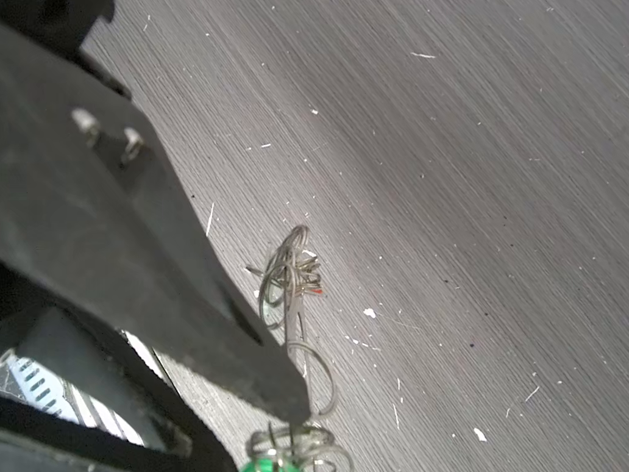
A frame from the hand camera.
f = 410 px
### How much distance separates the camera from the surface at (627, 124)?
16 in

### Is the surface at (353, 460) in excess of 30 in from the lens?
No

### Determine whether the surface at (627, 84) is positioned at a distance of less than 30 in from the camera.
Yes

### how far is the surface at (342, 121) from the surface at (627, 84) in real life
10 in

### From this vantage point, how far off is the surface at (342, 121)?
17 in

